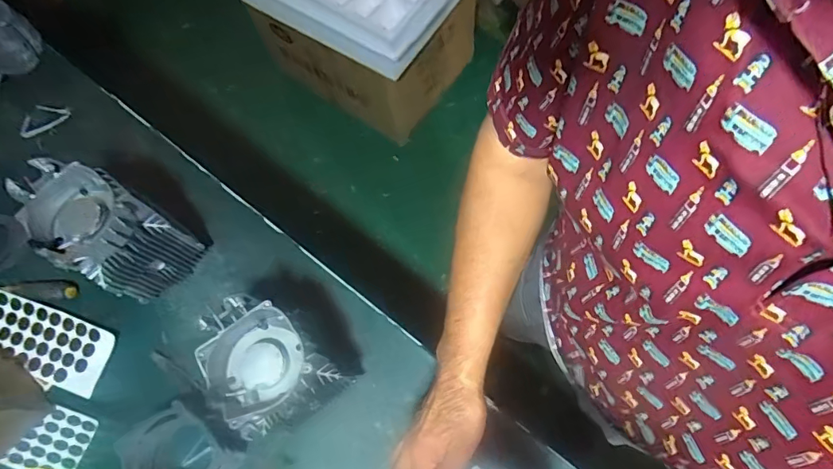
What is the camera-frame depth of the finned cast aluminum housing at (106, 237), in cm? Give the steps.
Opposite edges: (7, 178), (165, 291)
Real size parallel to the image plane ≈ 28.1 cm
Size in the image = sqrt((165 - 7)^2 + (291 - 178)^2) = 194 px
Focal length ≈ 450 px
Distance from the camera = focal length * real size / size in the image = 450 * 28.1 / 194 = 65.2 cm
